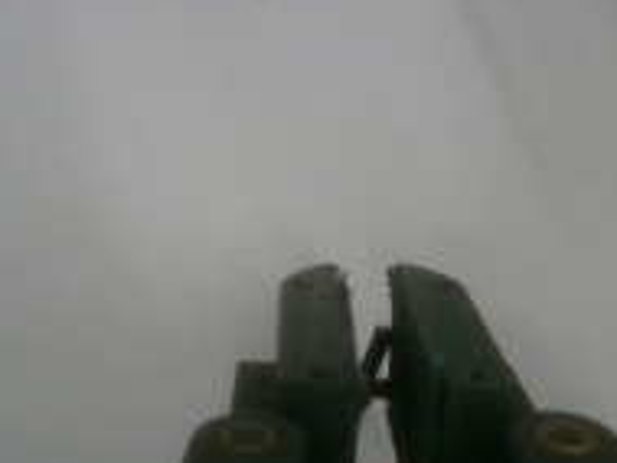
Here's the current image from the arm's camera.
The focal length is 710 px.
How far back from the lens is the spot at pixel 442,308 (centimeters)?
9.0 centimeters
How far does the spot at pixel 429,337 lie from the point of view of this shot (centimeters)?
8.3 centimeters
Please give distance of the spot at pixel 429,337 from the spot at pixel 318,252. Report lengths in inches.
2.1 inches
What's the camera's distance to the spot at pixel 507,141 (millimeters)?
141 millimeters
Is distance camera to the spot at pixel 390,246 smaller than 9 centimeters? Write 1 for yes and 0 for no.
0
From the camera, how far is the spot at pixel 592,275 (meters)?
0.137 meters
